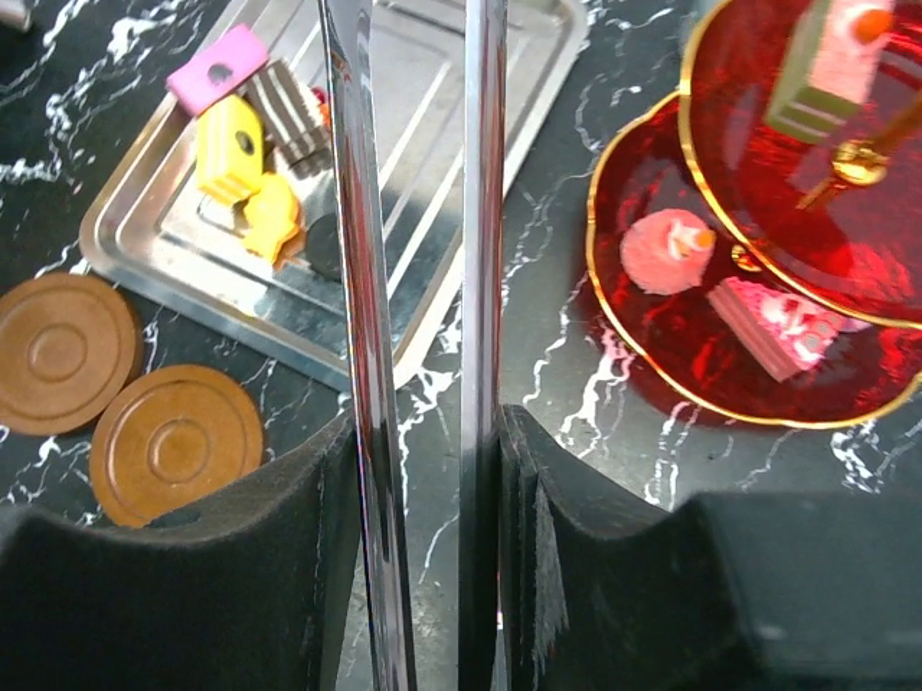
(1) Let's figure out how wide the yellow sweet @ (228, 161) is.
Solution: 4.1 centimeters.
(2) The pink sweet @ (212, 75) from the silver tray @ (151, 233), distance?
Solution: 11.6 centimeters.
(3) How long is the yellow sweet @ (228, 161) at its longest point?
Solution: 7.4 centimeters.
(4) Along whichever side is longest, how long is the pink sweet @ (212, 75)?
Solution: 6.9 centimeters.
